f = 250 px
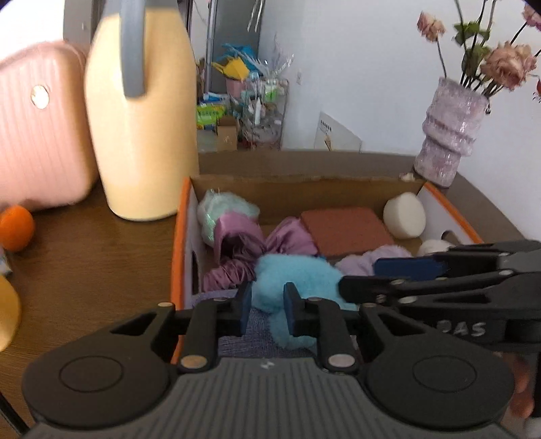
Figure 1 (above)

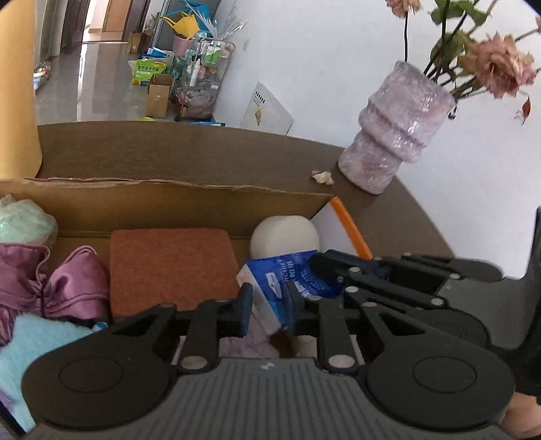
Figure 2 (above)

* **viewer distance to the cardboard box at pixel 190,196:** 0.188m
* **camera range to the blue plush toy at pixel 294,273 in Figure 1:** 0.180m
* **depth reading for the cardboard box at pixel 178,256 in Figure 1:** 0.168m
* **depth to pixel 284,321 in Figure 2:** 0.149m
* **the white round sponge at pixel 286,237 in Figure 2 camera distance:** 0.208m
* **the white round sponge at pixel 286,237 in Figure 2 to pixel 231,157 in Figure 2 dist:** 0.182m
